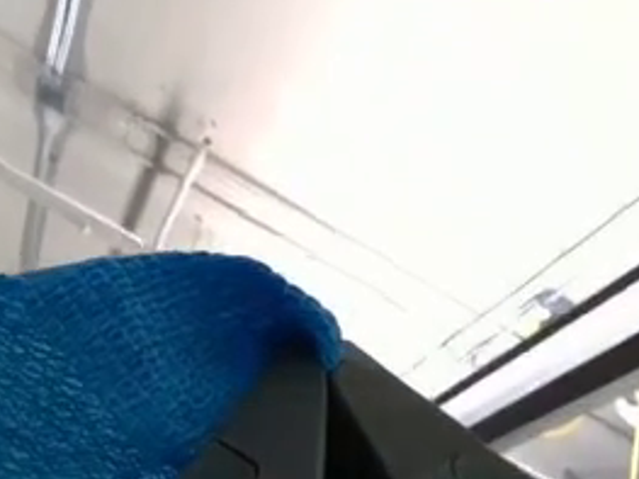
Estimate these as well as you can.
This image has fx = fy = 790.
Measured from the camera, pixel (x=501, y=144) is 2123 millimetres away.
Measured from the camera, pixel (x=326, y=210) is 2540 millimetres away.
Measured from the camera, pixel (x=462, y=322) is 2698 millimetres away.
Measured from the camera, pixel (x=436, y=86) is 2062 millimetres away.
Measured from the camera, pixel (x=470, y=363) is 2833 millimetres away.
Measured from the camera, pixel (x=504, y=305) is 2559 millimetres away.
